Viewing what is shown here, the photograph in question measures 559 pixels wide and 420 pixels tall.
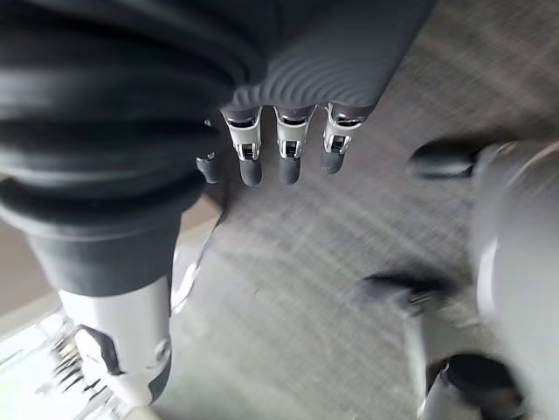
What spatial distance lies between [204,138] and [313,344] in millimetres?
919

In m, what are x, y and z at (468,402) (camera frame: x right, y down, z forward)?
(0.192, 0.169, 0.260)

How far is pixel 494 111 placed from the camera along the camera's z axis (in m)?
0.492

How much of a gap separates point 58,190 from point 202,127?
0.108 feet

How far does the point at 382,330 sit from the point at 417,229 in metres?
0.297

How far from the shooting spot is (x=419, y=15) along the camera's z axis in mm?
78

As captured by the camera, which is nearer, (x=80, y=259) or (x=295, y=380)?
(x=80, y=259)

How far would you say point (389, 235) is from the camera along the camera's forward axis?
2.116 feet

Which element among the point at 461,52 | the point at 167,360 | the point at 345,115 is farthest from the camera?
the point at 461,52

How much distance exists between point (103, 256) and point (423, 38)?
65.9 cm

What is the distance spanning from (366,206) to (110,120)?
65.7 cm

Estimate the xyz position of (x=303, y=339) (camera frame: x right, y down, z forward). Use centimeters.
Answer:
(12.1, 37.3, 89.3)

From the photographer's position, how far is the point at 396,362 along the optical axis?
0.744m

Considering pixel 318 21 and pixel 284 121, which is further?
pixel 284 121

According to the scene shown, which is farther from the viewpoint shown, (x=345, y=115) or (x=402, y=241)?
(x=402, y=241)

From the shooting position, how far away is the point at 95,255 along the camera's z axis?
6.0 centimetres

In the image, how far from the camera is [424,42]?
1.672 ft

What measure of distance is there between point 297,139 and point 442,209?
20.90 inches

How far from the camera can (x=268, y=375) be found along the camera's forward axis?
1054 millimetres

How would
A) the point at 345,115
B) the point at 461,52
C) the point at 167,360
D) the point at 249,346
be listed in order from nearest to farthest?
1. the point at 167,360
2. the point at 345,115
3. the point at 461,52
4. the point at 249,346

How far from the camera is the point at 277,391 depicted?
1061mm

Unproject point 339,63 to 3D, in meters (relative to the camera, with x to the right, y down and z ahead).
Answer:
(0.023, -0.050, 0.085)

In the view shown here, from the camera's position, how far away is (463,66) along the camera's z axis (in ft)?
1.624
